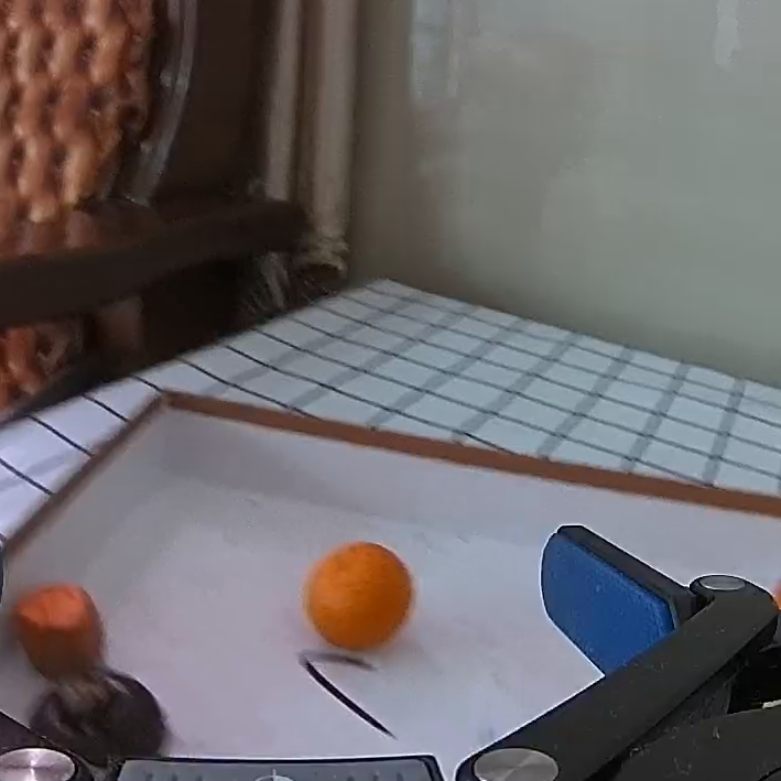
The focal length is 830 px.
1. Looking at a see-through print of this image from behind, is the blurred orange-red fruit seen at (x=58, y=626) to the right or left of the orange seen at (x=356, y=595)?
right
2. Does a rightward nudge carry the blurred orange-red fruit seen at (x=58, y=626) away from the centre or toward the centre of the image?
toward the centre
